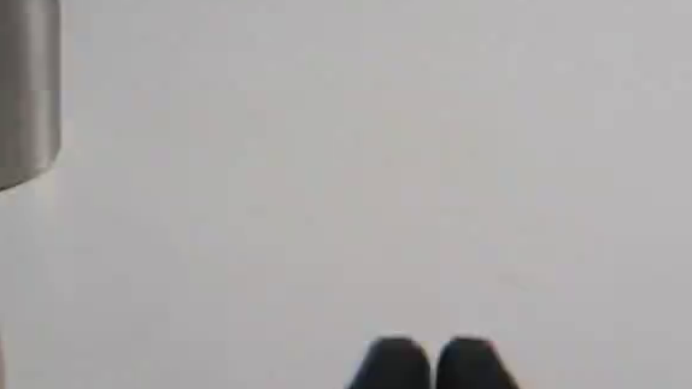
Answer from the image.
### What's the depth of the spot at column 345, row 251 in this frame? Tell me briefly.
It's about 16.1 inches away.

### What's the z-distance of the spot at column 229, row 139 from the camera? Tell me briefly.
Roughly 18.2 inches from the viewpoint.

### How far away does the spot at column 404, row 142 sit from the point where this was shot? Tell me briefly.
Roughly 18.6 inches.

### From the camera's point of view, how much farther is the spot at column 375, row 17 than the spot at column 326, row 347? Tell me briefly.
By about 7.7 inches.

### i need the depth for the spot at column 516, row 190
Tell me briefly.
It's 17.7 inches away.

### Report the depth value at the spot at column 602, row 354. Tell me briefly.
The depth is 14.8 inches.

